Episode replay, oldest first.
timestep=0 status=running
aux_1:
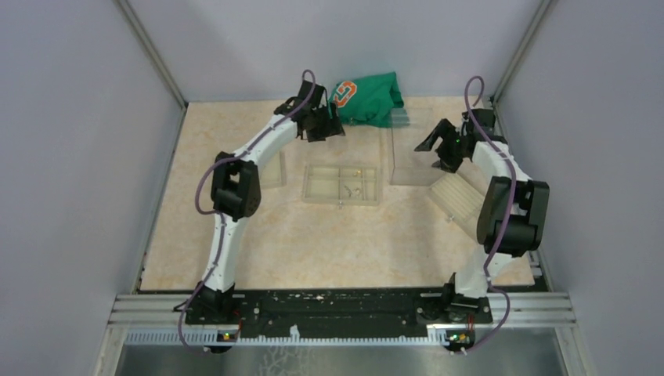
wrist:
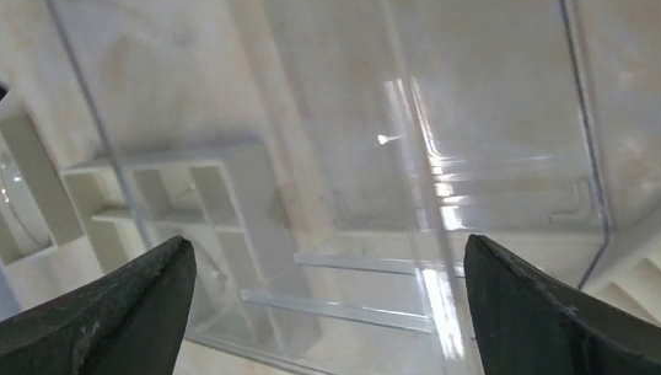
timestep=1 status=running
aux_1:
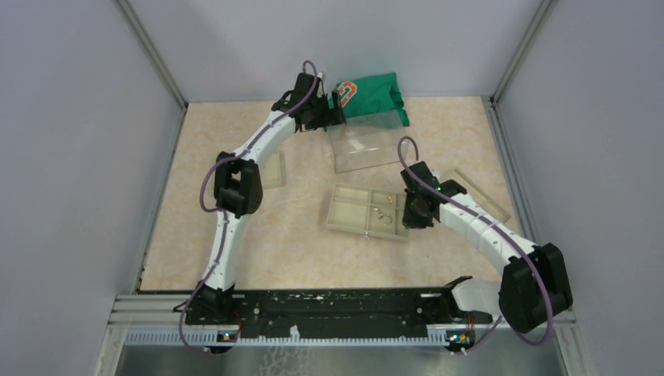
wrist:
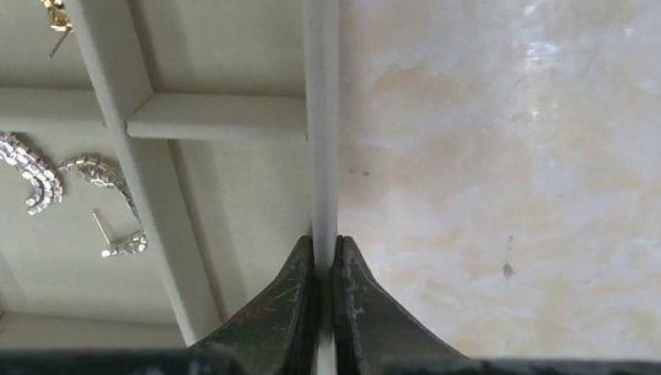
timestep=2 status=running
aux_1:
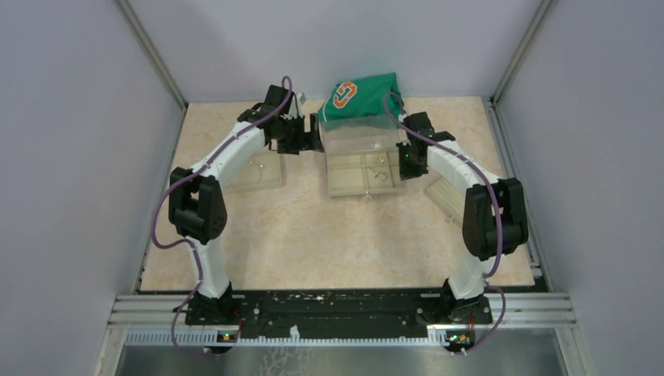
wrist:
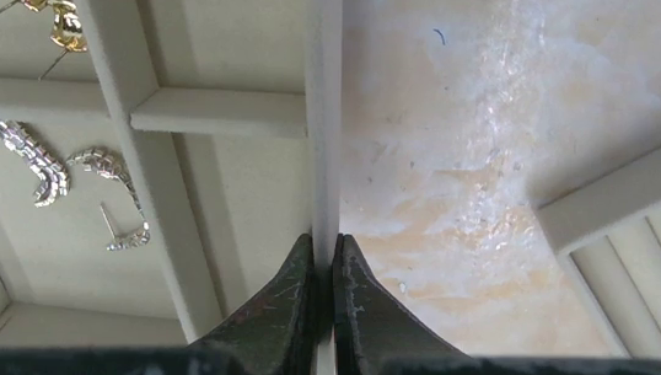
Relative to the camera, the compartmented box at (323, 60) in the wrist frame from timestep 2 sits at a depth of 9.9 cm.
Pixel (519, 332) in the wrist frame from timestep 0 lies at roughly 10.6 cm from the camera.
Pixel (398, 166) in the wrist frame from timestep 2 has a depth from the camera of 20.9 cm.
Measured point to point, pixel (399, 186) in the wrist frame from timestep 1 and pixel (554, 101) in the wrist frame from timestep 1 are 6.5 cm apart.
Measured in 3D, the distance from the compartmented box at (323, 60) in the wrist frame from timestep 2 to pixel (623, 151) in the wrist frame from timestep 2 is 14.8 cm.
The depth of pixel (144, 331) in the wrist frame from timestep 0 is 11.0 cm.
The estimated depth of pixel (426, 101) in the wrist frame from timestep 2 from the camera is 19.6 cm.
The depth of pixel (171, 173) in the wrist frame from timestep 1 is 13.8 cm.
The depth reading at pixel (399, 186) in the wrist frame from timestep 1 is 21.0 cm.
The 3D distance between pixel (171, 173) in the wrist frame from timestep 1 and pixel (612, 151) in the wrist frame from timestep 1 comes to 15.5 cm.
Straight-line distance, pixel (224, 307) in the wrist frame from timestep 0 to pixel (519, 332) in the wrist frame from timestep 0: 32.0 cm.
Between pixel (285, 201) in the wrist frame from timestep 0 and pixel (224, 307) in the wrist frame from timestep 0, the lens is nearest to pixel (285, 201) in the wrist frame from timestep 0.
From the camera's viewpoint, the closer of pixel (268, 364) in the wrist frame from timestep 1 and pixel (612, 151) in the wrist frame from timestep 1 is pixel (268, 364) in the wrist frame from timestep 1.
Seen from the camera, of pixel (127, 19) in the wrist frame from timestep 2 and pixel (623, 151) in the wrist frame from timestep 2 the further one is pixel (623, 151) in the wrist frame from timestep 2.
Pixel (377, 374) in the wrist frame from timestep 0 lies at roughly 31.7 cm from the camera.
